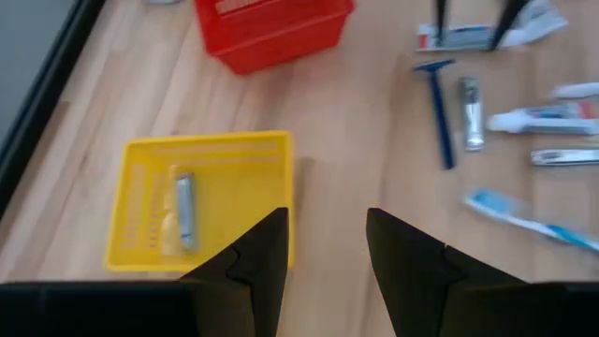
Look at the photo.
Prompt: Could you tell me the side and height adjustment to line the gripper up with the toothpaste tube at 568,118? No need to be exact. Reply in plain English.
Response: The horizontal and vertical correction to target the toothpaste tube at 568,118 is 24 cm to the right and 1 cm up.

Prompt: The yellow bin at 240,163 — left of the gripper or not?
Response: yep

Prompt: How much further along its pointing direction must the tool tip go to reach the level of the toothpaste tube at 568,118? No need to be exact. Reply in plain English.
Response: Only counting the approach direction, the toothpaste tube at 568,118 is forward of the fingertip plane by 19 cm.

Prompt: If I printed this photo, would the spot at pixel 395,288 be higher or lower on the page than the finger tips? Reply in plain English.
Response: The spot at pixel 395,288 is lower in the photo.

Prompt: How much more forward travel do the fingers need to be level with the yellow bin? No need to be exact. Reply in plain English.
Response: In the pointing direction, the distance still to close between the jaws and the yellow bin is 19 cm.

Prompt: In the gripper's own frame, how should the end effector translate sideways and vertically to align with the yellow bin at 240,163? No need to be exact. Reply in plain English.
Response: The sideways and vertical offset from the gripper's axis to the yellow bin at 240,163 is 7 cm to the left and 4 cm down.

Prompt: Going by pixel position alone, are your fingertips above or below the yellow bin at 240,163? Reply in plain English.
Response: In the 2D image, the fingertips are below the yellow bin at 240,163.

